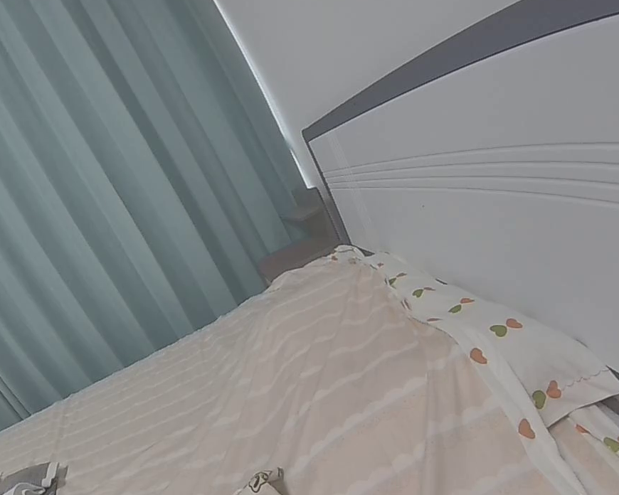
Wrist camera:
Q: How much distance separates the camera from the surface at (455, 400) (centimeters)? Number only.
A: 39.2
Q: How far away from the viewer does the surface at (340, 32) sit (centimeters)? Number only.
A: 74.9
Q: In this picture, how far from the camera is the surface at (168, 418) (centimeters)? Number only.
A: 75.7
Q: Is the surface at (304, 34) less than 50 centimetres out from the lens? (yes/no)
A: no
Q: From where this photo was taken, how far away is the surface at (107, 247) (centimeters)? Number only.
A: 140.9
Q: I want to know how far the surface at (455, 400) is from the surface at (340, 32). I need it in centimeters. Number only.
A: 71.3
